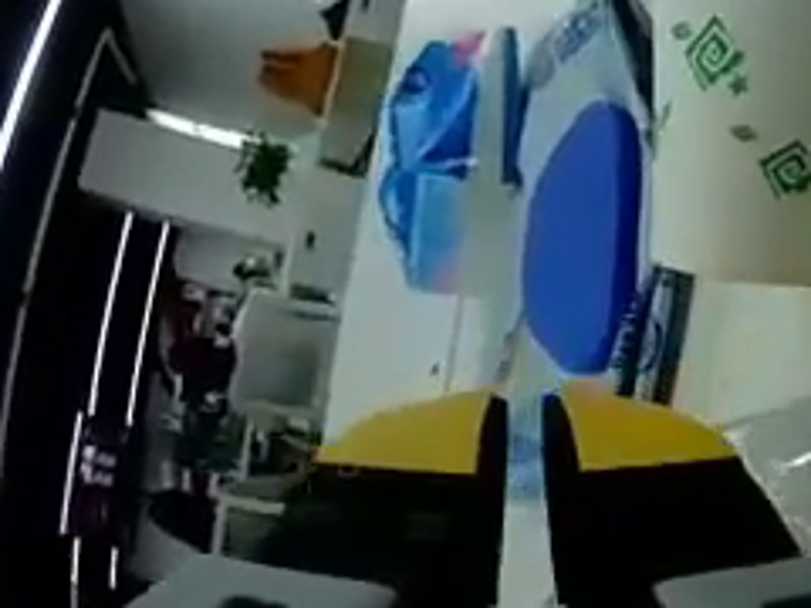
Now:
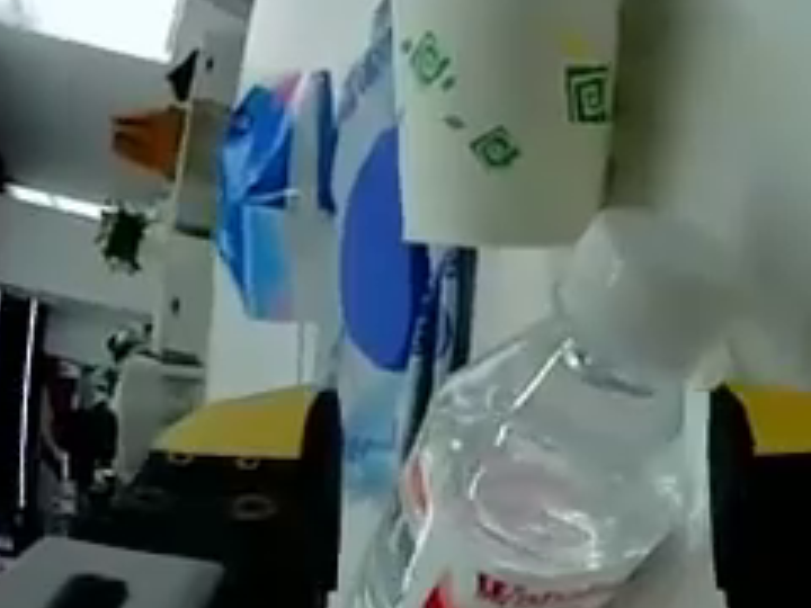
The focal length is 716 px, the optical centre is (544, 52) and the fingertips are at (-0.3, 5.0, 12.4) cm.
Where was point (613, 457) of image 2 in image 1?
out of view
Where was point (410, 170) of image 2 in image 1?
[673, 181]
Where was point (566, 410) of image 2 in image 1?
out of view
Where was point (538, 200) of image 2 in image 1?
out of view
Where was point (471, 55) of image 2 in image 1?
[763, 51]
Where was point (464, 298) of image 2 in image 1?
[679, 309]
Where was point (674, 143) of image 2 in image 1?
out of view
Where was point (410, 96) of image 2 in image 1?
[682, 92]
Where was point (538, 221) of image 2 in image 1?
out of view
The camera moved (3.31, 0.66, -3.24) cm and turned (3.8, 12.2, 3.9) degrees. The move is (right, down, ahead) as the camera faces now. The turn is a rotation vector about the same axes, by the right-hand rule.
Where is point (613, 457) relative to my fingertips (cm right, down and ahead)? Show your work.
Same point in image 1: out of view, so can't triangulate
Depth by eye ≈ 15.0 cm
Right of the camera ≈ 1.6 cm
Down from the camera ≈ 9.6 cm
From the fingertips = (right, down, depth) − fingertips = (1.6, 9.6, 15.0) − (-0.3, 5.0, 12.4) = (1.9, 4.6, 2.6) cm
Would closing now pinch that exact spot? no
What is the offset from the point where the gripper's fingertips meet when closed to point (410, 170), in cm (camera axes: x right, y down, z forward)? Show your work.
Same point in image 1: (673, 181)
Lens distortion: small
With the camera's turn undone = (673, 181) rotated by (-3.8, -12.2, -3.9) degrees = (530, 224)
Parallax in x = 530 − 410 = 120 px
Pixels from centre = 530 − 544 = -14 px
Depth = (focal length × move right − pixels from centre × move ahead) ÷ parallax = (716 × 3.31 − (-14) × (-3.24)) ÷ 120 = (2369.96 − 45.36) ÷ 120 = 2324.6 ÷ 120 = 19.4 cm
Right of the camera = (x − centre x) × depth ÷ focal length = (410 − 544) × 19.4 ÷ 716 = -3.6 cm
Down from the camera = (y − centre y) × depth ÷ focal length = (170 − 52) × 19.4 ÷ 716 = 3.2 cm
From the fingertips = (right, down, depth) − fingertips = (-3.6, 3.2, 19.4) − (-0.3, 5.0, 12.4) = (-3.3, -1.8, 7.0) cm
Would closing now pinch that exact spot? no
